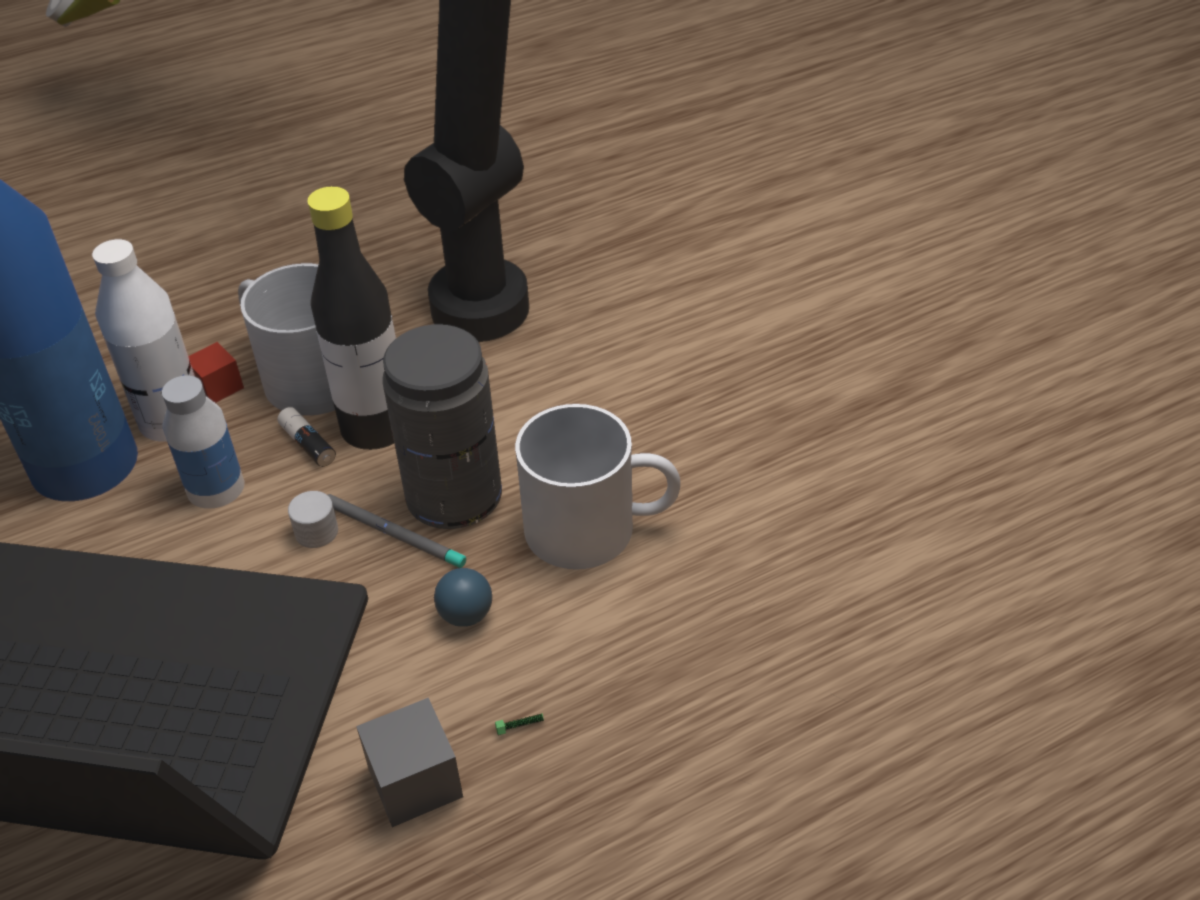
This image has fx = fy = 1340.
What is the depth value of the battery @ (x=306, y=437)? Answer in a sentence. Its depth is about 1108 mm.
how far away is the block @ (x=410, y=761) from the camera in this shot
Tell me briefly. Close to 852 mm.
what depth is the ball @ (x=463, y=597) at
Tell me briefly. Roughly 959 mm.
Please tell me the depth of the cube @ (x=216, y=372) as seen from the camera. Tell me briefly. 1148 mm.
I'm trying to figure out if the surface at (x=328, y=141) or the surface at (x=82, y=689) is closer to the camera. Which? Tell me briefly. The surface at (x=82, y=689), it seems.
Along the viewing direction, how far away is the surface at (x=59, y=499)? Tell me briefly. Around 1088 mm.
